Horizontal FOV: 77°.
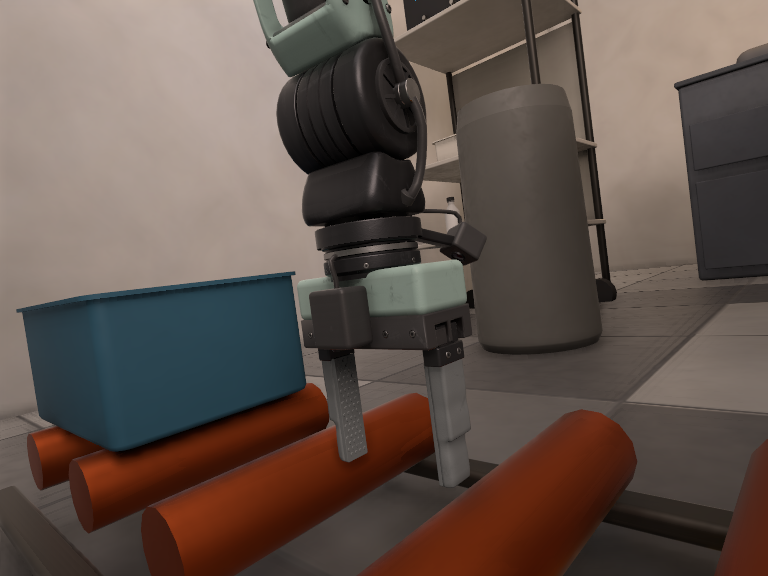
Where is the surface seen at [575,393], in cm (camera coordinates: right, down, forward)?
(30.4, 16.7, 76.1)

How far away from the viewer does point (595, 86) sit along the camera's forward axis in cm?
359.5

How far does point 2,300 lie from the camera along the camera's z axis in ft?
3.860

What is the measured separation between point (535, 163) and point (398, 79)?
2.817 feet

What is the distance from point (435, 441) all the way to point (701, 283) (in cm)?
218.4

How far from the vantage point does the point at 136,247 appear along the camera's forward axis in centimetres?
141.3

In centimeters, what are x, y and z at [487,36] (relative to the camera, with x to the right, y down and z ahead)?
(42.1, -102.3, 195.2)

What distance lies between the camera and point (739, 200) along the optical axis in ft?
6.502

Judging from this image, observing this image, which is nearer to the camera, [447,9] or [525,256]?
[525,256]

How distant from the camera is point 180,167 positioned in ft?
5.012

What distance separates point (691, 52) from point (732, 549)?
390.4 centimetres

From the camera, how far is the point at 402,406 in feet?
1.386

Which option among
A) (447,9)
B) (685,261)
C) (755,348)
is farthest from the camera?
(685,261)

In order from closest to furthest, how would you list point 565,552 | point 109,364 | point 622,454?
point 565,552
point 622,454
point 109,364

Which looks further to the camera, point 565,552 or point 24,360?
point 24,360

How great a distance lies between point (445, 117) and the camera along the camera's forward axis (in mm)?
2637

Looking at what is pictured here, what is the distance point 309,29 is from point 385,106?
0.209 feet

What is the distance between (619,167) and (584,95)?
6.380ft

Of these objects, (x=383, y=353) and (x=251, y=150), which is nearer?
(x=383, y=353)

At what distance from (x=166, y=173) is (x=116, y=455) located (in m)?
1.287

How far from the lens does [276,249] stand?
5.806 feet

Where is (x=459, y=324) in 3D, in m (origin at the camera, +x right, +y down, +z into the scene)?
(0.046, 0.022, 0.292)

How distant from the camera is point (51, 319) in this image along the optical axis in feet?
1.515
